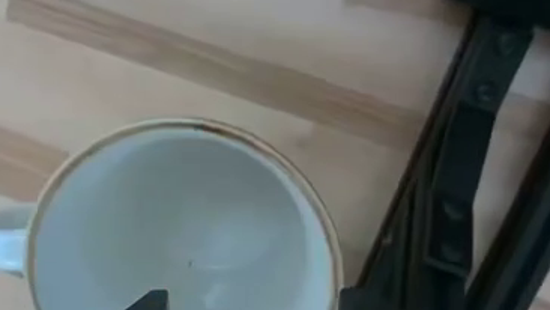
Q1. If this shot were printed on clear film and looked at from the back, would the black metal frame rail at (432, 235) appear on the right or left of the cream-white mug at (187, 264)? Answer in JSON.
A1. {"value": "left"}

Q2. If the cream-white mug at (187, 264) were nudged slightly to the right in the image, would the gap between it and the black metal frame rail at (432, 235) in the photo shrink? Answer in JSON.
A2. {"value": "yes"}

